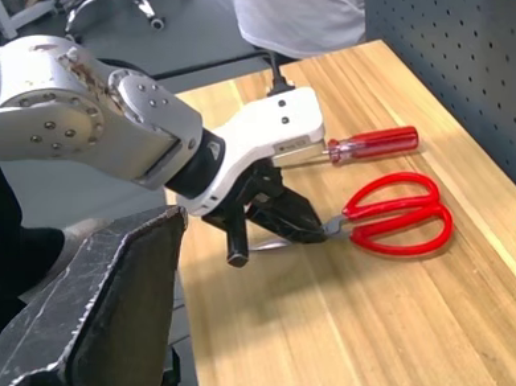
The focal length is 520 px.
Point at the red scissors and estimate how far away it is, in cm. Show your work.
Location: (414, 210)
Opposite edges: (342, 214), (450, 214)
Span in pixels = 450 - 342 = 108 px
Actual span ~ 8.6 cm
Depth = focal length * actual span / span in pixels = 520 * 8.6 / 108 = 41.4 cm
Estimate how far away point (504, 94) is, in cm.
44.4
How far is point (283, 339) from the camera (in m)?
0.35
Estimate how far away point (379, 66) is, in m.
0.61
